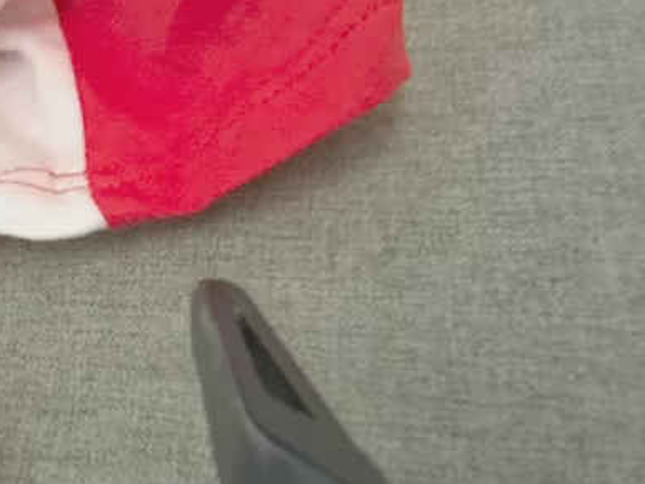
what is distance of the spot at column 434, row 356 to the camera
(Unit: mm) 130 mm
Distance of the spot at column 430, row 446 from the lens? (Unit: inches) 4.8 in
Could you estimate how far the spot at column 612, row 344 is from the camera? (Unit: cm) 12.9 cm
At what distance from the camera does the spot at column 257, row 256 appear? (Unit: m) 0.141 m
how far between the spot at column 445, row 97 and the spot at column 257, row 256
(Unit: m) 0.044 m
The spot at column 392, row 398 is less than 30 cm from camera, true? yes
